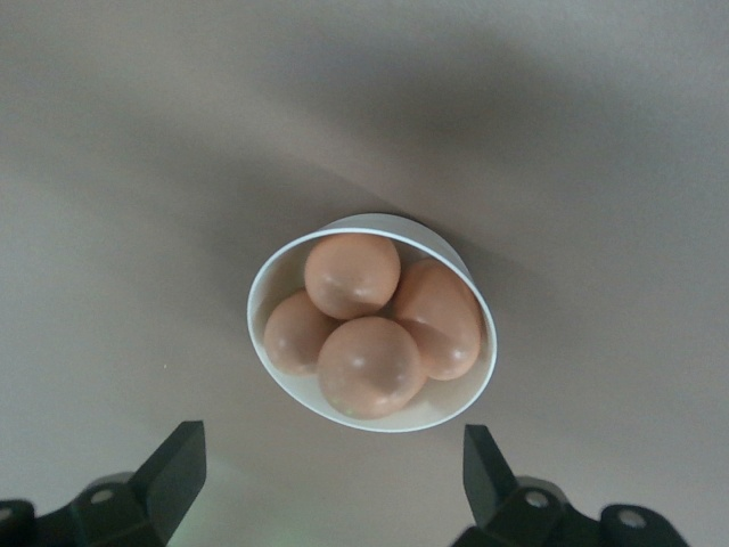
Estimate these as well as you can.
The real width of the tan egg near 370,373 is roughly 4.4 cm.
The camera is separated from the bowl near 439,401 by 22.9 cm.
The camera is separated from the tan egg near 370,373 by 17.7 cm.
